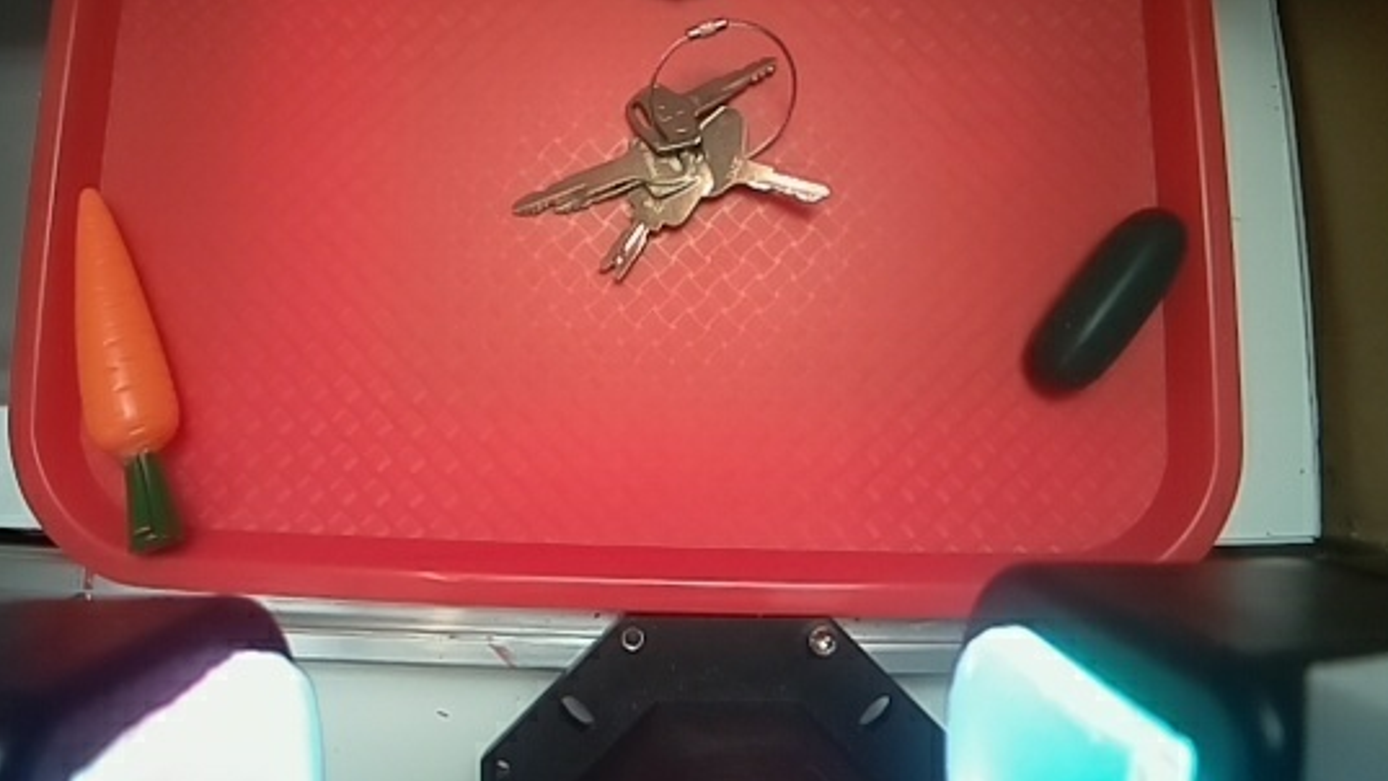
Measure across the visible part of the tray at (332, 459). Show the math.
Physical size ≈ 42.0 cm
Edge pixels: (38, 162), (1224, 194)
Size in the image = √((1224 − 38)² + (194 − 162)²) = 1186 px
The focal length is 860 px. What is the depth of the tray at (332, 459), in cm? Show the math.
Depth = focal length × physical size ÷ size in the image = 860 × 42.0 ÷ 1186 = 30.5 cm
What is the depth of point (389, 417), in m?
0.30
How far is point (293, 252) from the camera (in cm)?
30.4
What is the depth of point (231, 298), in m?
0.30
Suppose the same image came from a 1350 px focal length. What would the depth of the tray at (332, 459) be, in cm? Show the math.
Depth = focal length × physical size ÷ size in the image = 1350 × 42.0 ÷ 1186 = 47.8 cm
